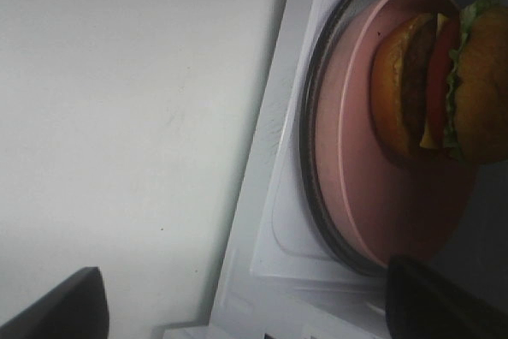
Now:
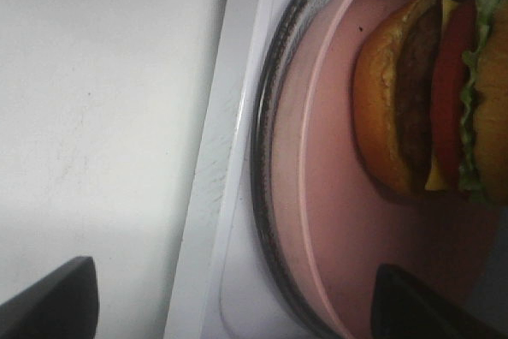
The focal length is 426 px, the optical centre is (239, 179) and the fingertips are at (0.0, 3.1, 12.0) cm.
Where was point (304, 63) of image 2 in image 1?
[344, 52]
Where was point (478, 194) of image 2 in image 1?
[456, 151]
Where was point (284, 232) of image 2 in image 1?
[323, 166]
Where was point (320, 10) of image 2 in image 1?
[353, 18]
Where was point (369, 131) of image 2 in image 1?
[381, 105]
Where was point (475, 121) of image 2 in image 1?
[455, 97]
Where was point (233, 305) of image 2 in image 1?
[281, 222]
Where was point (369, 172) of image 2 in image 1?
[379, 138]
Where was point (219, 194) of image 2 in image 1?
[276, 142]
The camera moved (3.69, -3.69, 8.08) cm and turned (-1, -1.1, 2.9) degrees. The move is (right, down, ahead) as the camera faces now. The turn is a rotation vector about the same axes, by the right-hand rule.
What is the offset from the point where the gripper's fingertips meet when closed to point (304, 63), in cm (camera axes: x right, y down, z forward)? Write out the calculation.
Same point in image 1: (344, 52)
Lens distortion: small
With the camera's turn undone = (344, 52) rotated by (1, 1.1, -2.9) degrees = (346, 38)
Disparity in x = 346 - 304 = 42 px
Pixels from centre = 346 - 239 = 107 px
Depth = (focal length × move right - pixels from centre × move ahead) / disparity = (426 × 3.69 - 107 × 8.08) / 42 = (1571.94 - 864.56) / 42 = 707.38 / 42 = 16.8 cm
Right of the camera = (x - centre x) × depth / focal length = (304 - 239) × 16.8 / 426 = 2.6 cm
Down from the camera = (y - centre y) × depth / focal length = (63 - 179) × 16.8 / 426 = -4.6 cm
From the fingertips = (right, down, depth) - fingertips = (2.6, -4.6, 16.8) - (0.0, 3.1, 12.0) = (2.6, -7.7, 4.8) cm
Would the fingertips close on that exact spot? no
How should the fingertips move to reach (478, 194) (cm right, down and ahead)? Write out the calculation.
Same point in image 1: (456, 151)
Lens distortion: small
With the camera's turn undone = (456, 151) rotated by (1, 1.1, -2.9) degrees = (465, 132)
Disparity in y = 132 - 194 = -62 px
Pixels from centre = 132 - 179 = -47 px
Depth = (focal length × move down - pixels from centre × move ahead) / disparity = (426 × (-3.69) - (-47) × 8.08) / (-62) = (-1571.94 - (-379.76)) / (-62) = -1192.18 / (-62) = 19.2 cm
Right of the camera ≈ 10.6 cm
Down from the camera ≈ 0.7 cm
From the fingertips = (right, down, depth) - fingertips = (10.6, 0.7, 19.2) - (0.0, 3.1, 12.0) = (10.6, -2.4, 7.2) cm
Would the fingertips close on that exact spot? no
